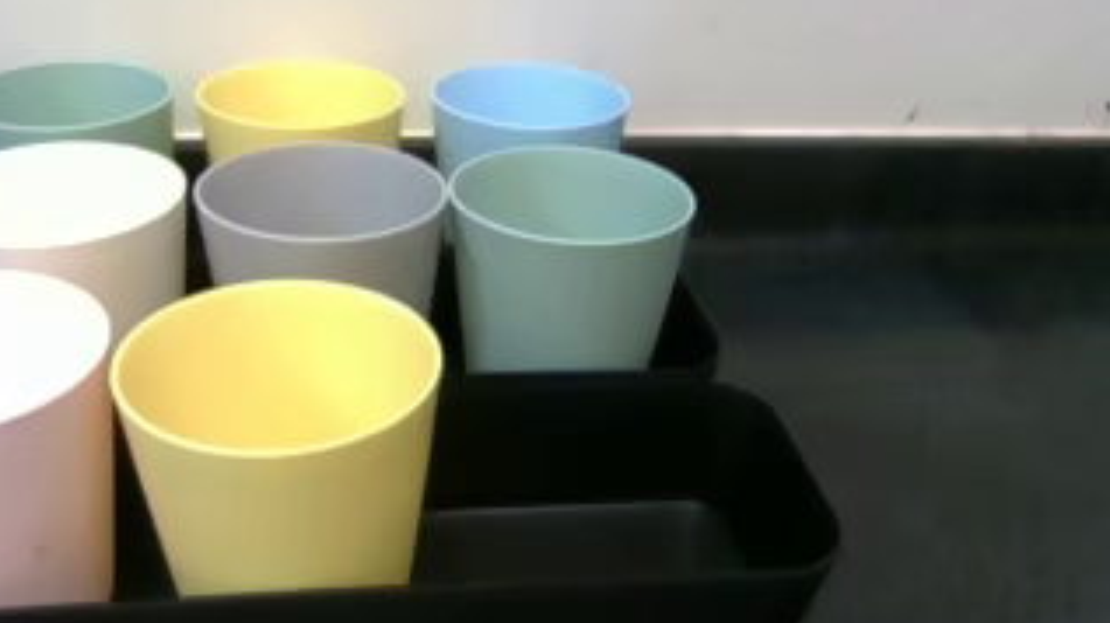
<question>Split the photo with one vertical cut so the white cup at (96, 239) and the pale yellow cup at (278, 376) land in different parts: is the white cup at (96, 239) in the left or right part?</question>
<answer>left</answer>
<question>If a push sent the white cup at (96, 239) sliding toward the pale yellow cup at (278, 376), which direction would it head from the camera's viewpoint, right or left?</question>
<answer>right</answer>
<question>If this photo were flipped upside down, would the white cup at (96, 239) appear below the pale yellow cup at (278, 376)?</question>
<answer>yes</answer>
